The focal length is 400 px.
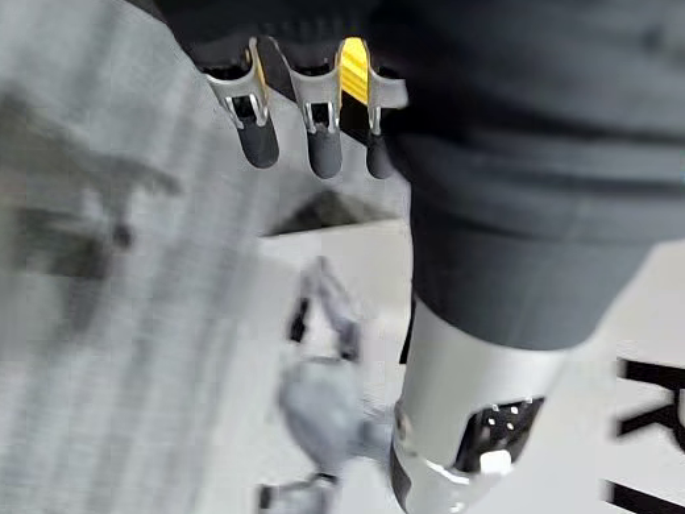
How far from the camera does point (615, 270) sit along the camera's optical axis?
6.5 centimetres

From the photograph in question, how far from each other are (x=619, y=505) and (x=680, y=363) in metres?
0.079

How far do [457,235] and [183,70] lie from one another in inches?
27.09

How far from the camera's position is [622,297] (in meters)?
0.211

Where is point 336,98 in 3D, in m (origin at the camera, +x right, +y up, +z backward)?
(-0.002, 0.060, -0.151)

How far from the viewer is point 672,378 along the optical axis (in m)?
0.184

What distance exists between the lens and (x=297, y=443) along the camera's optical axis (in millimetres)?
407

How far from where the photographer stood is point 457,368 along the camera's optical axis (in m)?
0.088

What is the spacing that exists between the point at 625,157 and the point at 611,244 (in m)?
0.015

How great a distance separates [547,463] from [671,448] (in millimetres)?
64

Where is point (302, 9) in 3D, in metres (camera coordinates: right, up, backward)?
(-0.006, 0.038, -0.063)

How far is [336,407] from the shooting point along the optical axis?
0.376 meters

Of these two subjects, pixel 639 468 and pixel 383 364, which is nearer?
pixel 639 468

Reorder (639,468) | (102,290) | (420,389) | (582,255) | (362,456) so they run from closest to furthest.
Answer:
(582,255), (420,389), (639,468), (362,456), (102,290)

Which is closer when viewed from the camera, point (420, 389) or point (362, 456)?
point (420, 389)

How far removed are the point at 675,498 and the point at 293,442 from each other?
0.328 meters

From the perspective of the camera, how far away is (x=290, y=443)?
0.418m

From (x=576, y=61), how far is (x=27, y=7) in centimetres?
71.2

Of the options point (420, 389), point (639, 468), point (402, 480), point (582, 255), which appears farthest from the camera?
point (639, 468)

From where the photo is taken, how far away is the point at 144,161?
59.5cm

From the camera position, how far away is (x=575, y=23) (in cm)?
4.2

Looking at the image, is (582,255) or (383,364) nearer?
(582,255)

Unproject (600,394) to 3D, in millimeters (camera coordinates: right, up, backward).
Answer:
(143, -76, -208)
